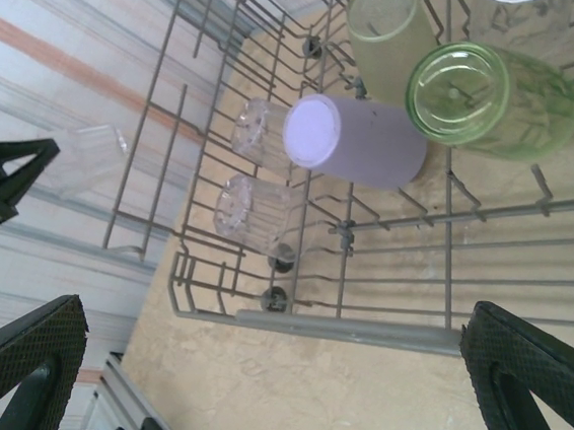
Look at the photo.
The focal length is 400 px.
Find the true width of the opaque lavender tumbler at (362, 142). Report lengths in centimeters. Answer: ~6.7 centimeters.
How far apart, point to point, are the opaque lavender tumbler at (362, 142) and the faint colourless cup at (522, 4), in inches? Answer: ~5.7 inches.
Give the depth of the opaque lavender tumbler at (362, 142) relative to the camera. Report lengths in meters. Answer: ~0.321 meters.
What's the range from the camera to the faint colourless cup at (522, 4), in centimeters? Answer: ~27.8 centimeters.
